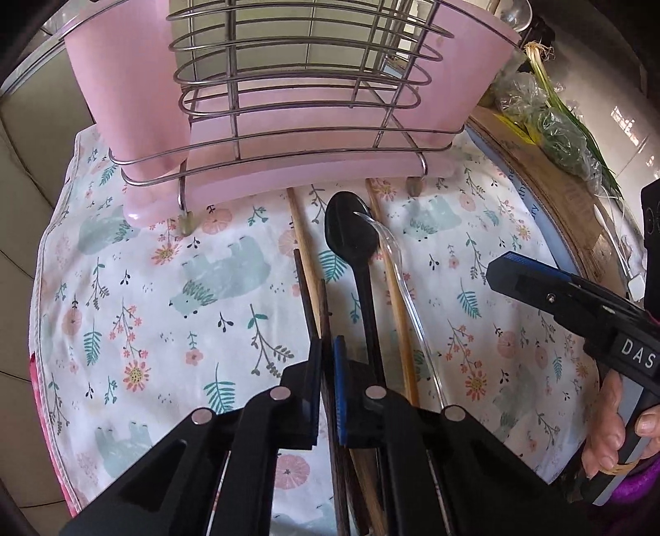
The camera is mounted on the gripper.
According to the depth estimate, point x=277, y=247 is 6.3 in from the camera.
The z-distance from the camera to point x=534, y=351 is 6.3 in.
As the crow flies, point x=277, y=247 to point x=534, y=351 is 8.9 in.
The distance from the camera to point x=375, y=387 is 3.2 in.
